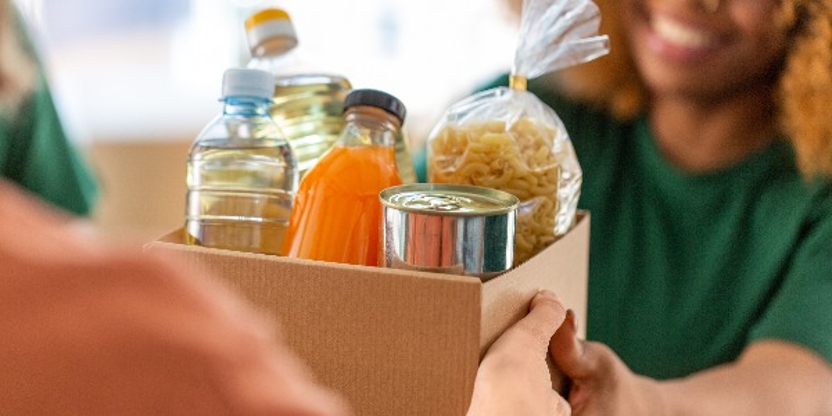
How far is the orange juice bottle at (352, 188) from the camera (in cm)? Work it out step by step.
Opposite edges: (376, 89), (329, 261)
Actual size ~ 14.6 cm
Apparent size = sqrt((376 - 329)**2 + (261 - 89)**2) = 178 px
Focal length ~ 880 px
Depth = focal length * actual size / apparent size = 880 * 14.6 / 178 = 72.2 cm
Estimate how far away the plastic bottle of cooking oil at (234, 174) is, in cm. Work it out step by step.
Opposite edges: (254, 68), (233, 250)
Actual size ~ 16.5 cm
Apparent size = sqrt((254 - 233)**2 + (250 - 68)**2) = 183 px
Depth = focal length * actual size / apparent size = 880 * 16.5 / 183 = 79.3 cm
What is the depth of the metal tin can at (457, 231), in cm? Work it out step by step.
Opposite edges: (381, 224), (515, 235)
Actual size ~ 9.9 cm
Apparent size = sqrt((515 - 381)**2 + (235 - 224)**2) = 134 px
Depth = focal length * actual size / apparent size = 880 * 9.9 / 134 = 65.0 cm
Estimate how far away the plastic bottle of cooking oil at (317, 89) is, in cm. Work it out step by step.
Opposite edges: (251, 13), (413, 182)
Actual size ~ 23.3 cm
Apparent size = sqrt((413 - 251)**2 + (182 - 13)**2) = 234 px
Depth = focal length * actual size / apparent size = 880 * 23.3 / 234 = 87.6 cm
